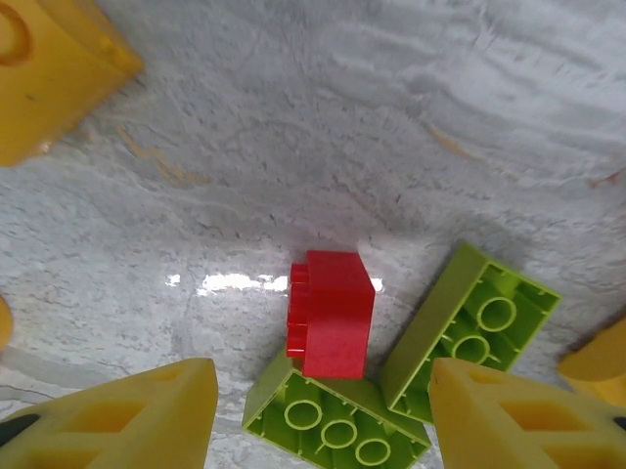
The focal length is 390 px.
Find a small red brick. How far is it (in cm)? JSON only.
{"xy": [331, 312], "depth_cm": 11.1}
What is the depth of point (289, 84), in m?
0.122
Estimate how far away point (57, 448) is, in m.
0.057
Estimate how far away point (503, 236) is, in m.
0.142
